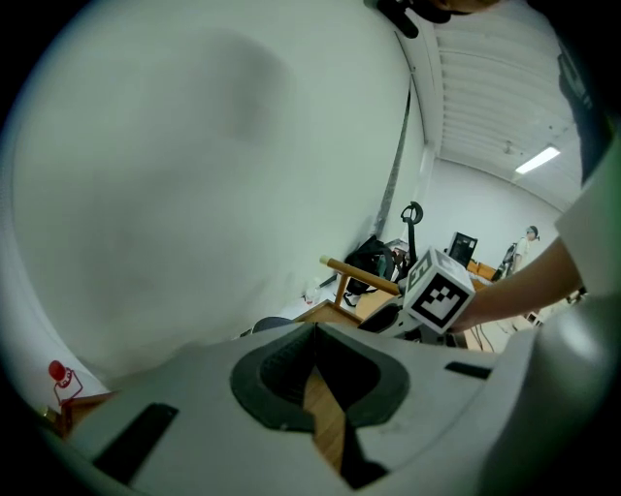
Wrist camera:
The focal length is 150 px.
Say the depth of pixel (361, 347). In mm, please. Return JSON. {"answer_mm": 62}
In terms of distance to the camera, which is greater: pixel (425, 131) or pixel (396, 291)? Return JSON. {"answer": "pixel (425, 131)"}
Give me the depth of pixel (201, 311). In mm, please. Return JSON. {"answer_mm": 299}
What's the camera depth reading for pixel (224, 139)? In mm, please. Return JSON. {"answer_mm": 229}
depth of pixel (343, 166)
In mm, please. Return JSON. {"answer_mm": 582}
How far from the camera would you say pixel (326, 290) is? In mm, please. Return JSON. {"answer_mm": 944}
